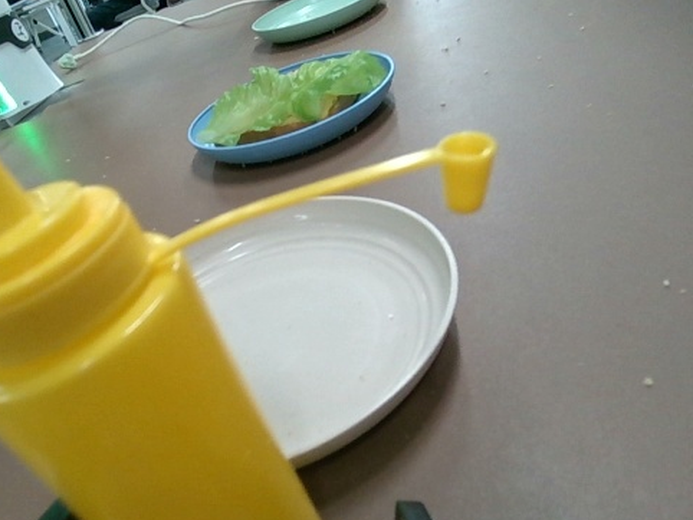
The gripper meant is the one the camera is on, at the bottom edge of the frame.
Operator: Is the blue plate at column 294, row 144 leftward or rightward of the gripper? Answer in a sentence.
Robot: It's right for the blue plate at column 294, row 144.
Operator: Which is closer to the gripper's jaws: the lettuce at column 276, row 98, or the yellow squeeze bottle at column 92, row 361? Answer in a sentence.
Robot: I'd say the yellow squeeze bottle.
Operator: how far forward along the approach axis is the blue plate at column 294, row 144 relative to the finger tips
Tell me briefly.
Robot: Estimated 0.296 m.
